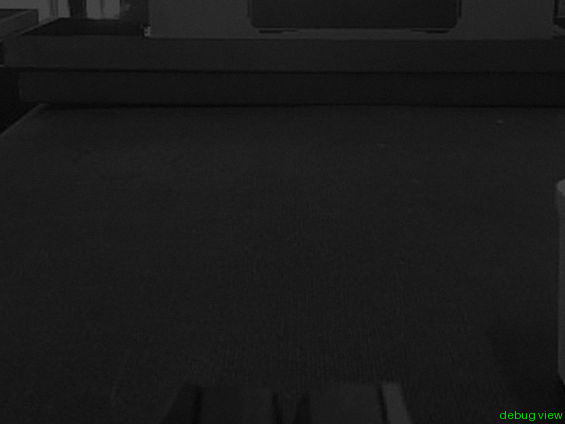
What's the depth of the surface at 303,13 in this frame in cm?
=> The camera is 99.7 cm from the surface at 303,13.
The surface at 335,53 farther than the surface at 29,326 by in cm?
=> That's about 45.7 cm.
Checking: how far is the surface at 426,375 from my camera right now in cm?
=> 45.7 cm from the camera.
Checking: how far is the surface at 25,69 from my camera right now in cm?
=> Its depth is about 101.2 cm.
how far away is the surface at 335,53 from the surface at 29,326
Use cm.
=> My estimate is 55.8 cm.
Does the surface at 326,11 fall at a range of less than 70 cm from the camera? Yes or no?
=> no
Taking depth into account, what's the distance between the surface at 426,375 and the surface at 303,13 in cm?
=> Just about 62.7 cm.
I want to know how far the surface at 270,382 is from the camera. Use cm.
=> Around 45.2 cm.
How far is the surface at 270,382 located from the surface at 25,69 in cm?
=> About 68.2 cm.
